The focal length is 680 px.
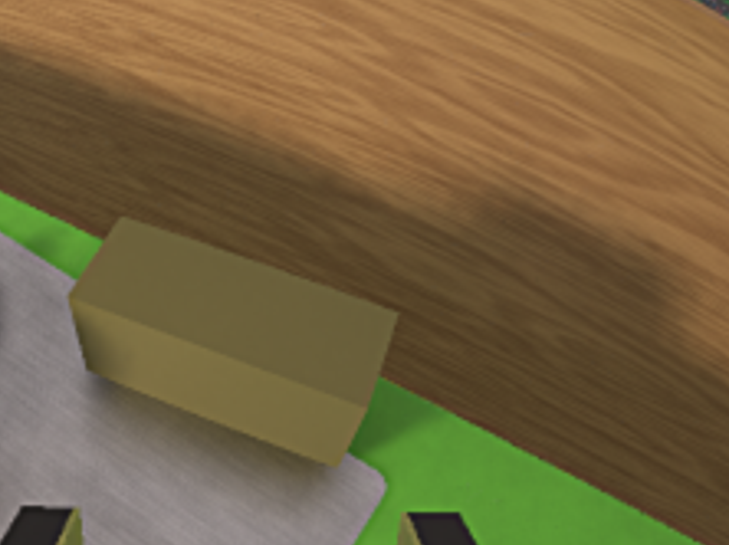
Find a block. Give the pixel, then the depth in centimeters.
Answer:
(231, 339), 29.0 centimeters

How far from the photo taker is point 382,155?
681 mm

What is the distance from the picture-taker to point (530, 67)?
0.549 m

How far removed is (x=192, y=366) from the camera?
30.0 cm

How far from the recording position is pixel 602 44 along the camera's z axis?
50.7 cm

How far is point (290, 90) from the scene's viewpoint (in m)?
0.666

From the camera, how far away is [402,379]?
0.934m

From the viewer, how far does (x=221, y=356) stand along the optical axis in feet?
0.937
